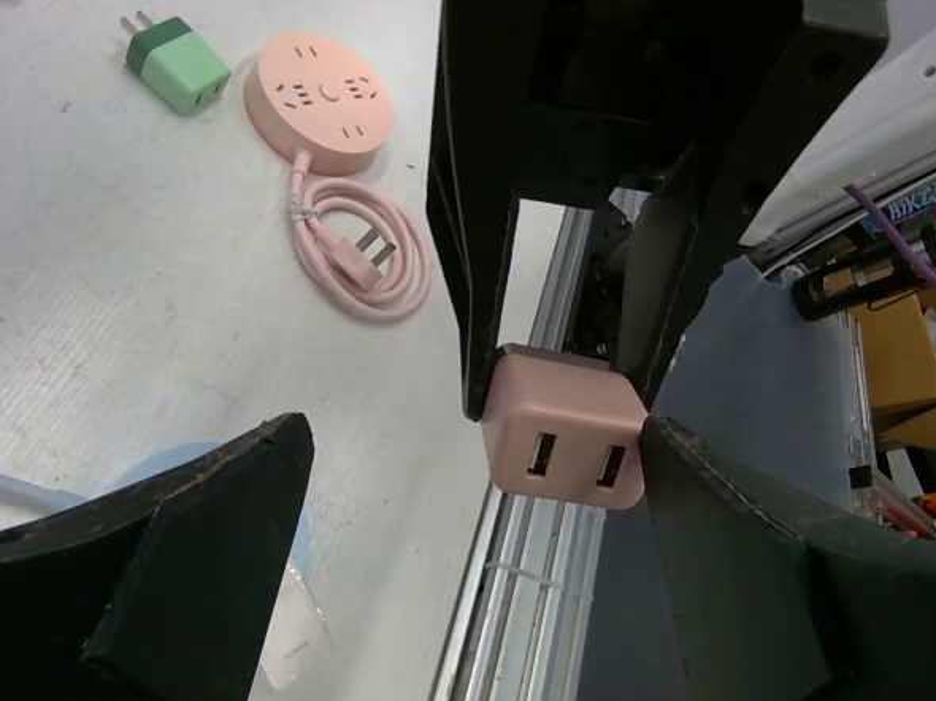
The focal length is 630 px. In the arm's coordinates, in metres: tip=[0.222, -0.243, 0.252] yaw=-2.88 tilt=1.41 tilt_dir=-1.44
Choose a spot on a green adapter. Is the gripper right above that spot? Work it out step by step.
Green adapter: at (175, 65)
Going straight down, the gripper lands at: (207, 561)
Offset right in the image ~ -0.087 m
Offset up in the image ~ 0.278 m
Image right, in the arm's axes = (cos(yaw), sin(yaw)) = (cos(-2.88), sin(-2.88)) = (-0.966, -0.259)
Image up, in the arm's axes = (-sin(yaw), cos(yaw)) = (0.259, -0.966)
Move = offset right * image right + offset up * image up = -0.087 * (-0.966, -0.259) + 0.278 * (0.259, -0.966) = (0.156, -0.246) m
Goal = tip + move = (0.222, -0.243) + (0.156, -0.246) = (0.378, -0.489) m
Length of the move = sqrt(0.156**2 + (-0.246)**2) = 0.291 m
Lined up (within 0.02 m)? 0.291 >= 0.02, so no
